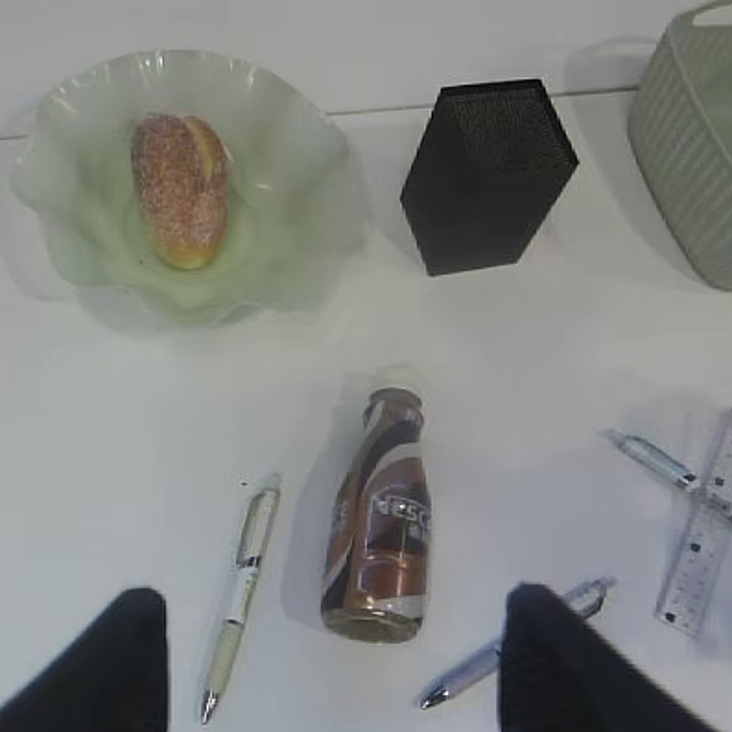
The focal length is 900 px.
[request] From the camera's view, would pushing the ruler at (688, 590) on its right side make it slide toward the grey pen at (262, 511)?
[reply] Yes
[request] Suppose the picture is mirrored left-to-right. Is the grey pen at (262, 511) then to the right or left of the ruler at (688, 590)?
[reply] Right
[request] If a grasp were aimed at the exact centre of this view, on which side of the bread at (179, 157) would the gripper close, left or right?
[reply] Right
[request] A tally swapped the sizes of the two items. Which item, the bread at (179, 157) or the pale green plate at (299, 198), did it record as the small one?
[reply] The pale green plate
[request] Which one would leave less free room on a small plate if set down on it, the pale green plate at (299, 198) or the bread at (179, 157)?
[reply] The pale green plate
